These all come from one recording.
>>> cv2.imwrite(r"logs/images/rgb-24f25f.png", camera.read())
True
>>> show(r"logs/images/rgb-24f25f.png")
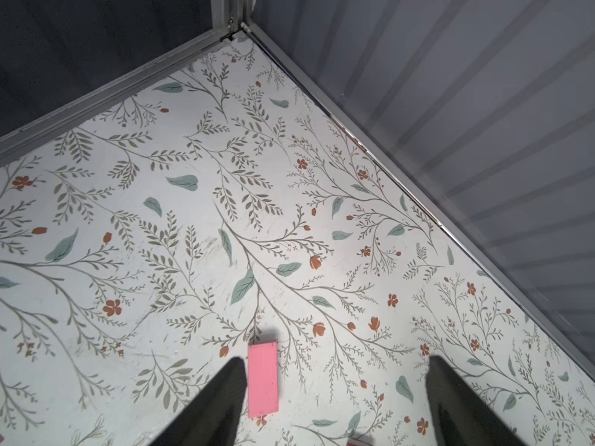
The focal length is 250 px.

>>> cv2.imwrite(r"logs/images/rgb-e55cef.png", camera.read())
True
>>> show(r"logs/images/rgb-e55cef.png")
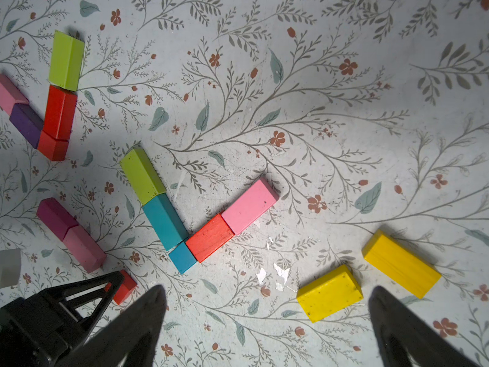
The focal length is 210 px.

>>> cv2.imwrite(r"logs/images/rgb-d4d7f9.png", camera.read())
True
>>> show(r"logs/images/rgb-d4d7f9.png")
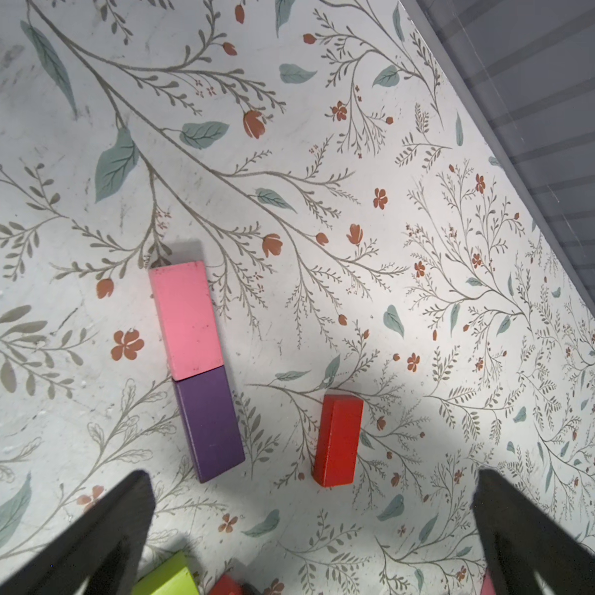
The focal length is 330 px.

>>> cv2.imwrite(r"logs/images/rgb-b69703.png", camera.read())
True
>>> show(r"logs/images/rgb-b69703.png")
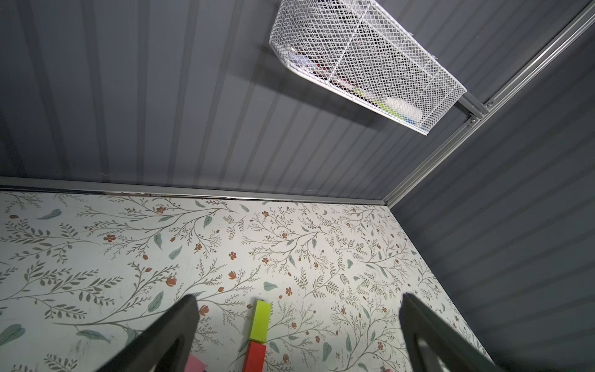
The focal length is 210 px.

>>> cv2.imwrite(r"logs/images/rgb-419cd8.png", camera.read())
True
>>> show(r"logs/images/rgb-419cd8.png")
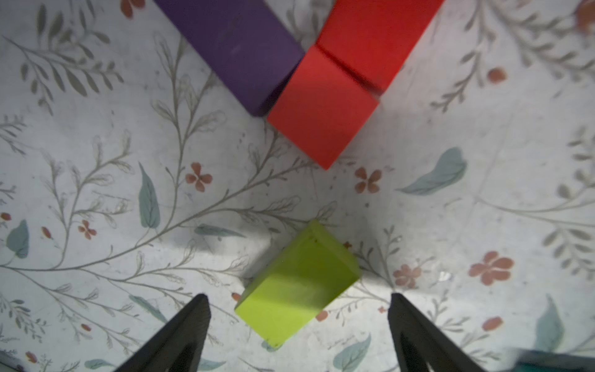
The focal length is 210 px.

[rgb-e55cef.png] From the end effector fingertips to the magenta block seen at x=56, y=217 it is 14.4 inches.
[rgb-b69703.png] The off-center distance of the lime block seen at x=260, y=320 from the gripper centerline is 2.6 inches to the left.
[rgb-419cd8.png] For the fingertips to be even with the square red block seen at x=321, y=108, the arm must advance 0.6 inches.
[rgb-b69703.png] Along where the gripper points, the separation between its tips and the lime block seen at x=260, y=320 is 6.7 inches.
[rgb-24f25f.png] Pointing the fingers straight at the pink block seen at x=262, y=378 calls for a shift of 2.7 inches to the left and 5.9 inches down.
